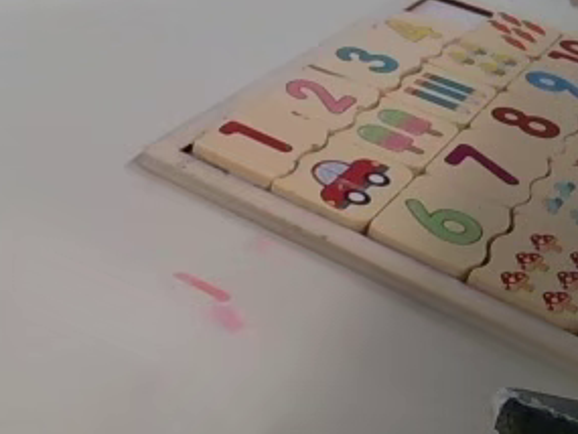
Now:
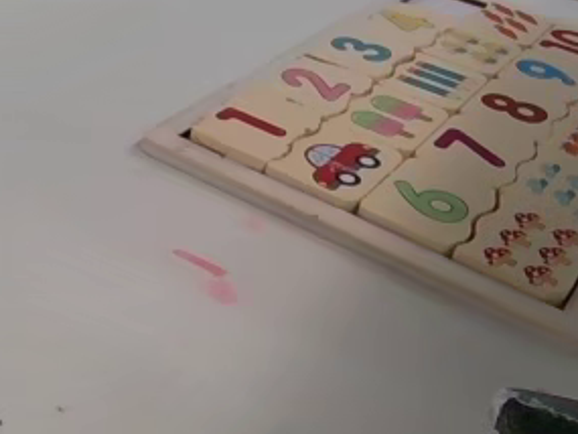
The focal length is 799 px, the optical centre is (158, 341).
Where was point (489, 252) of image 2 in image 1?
[506, 276]
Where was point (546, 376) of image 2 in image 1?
hidden
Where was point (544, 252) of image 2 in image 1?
[562, 276]
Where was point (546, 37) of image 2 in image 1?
[555, 48]
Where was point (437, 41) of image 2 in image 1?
[443, 52]
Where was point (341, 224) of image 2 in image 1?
[351, 245]
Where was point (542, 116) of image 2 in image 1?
[554, 131]
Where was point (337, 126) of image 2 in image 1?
[344, 141]
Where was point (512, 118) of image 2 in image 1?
[523, 133]
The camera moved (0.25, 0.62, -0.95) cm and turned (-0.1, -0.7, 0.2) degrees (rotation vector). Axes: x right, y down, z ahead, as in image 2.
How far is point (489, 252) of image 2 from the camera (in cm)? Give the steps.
Same point in image 1: (506, 276)
Lens distortion: small
With the camera's turn undone = (506, 276) rotated by (0.1, 0.7, -0.2) degrees = (517, 273)
Parallax in x = 517 - 489 = 28 px
Pixels from centre = 517 - 158 = 359 px
Depth = (focal length * move right - pixels from centre * move ahead) / parallax = (799 * 0.25 - 359 * (-0.95)) / 28 = (199.75 - (-341.05)) / 28 = 540.8 / 28 = 19.3 cm
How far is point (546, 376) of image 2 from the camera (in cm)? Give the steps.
Same point in image 1: hidden, so can't triangulate
Depth ~ 17.4 cm
